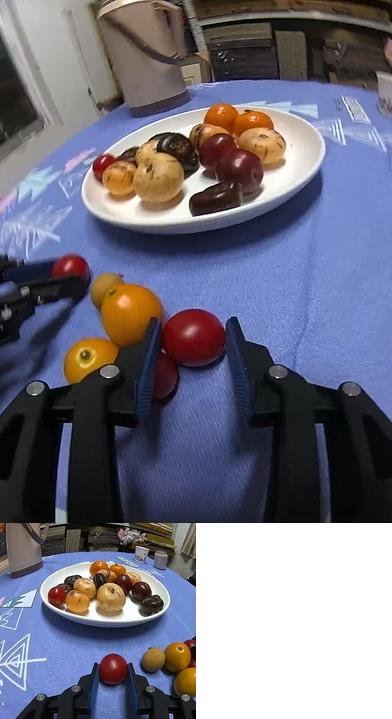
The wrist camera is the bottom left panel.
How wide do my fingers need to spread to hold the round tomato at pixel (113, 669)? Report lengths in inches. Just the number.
1.1

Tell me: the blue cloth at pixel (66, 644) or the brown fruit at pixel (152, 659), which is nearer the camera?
brown fruit

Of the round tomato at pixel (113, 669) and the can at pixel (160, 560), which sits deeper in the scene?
can

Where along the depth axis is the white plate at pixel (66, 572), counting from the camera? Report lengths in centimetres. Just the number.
24.8

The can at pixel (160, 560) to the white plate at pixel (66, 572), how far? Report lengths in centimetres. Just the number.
44.2

